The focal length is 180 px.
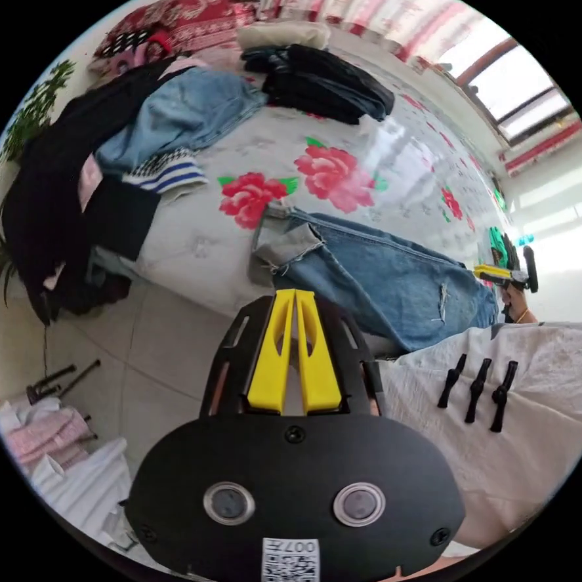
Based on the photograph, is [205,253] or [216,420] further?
[205,253]

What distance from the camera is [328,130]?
377 millimetres

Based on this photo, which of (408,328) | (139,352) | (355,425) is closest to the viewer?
(355,425)

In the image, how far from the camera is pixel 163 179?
23.5cm

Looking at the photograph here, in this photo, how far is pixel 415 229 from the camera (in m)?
0.383

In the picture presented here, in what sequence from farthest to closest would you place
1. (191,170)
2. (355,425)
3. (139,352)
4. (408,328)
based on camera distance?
(139,352) > (408,328) > (191,170) > (355,425)

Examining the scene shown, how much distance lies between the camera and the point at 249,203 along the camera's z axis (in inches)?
11.63

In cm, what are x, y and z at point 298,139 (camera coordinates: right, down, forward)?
(1.5, -35.5, 34.7)

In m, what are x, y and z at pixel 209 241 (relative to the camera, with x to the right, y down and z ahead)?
(-0.127, -0.077, 0.268)

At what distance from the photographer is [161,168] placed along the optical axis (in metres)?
0.236

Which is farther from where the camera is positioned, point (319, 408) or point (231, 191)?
point (231, 191)

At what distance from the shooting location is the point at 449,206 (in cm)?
47.0

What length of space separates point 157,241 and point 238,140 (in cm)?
27.3

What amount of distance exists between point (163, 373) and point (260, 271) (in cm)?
105.9

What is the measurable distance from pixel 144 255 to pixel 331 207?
345mm

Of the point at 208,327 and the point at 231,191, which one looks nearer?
the point at 231,191

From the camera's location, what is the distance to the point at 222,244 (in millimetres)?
271

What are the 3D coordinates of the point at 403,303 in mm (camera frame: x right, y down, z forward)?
(221, 24, 323)

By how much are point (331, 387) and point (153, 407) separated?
4.337 feet

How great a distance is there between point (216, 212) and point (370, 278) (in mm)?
290

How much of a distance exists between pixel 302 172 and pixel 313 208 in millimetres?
90

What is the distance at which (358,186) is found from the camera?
0.358 metres

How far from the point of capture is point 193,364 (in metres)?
0.944
